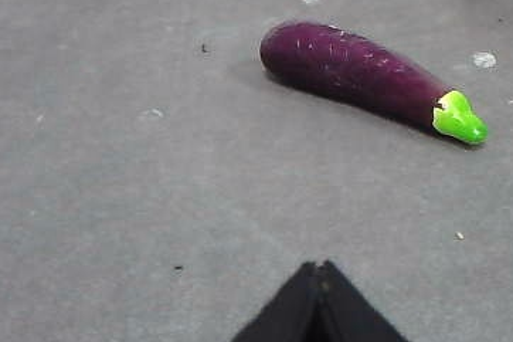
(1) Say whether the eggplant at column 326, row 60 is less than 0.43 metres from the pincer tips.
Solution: Yes.
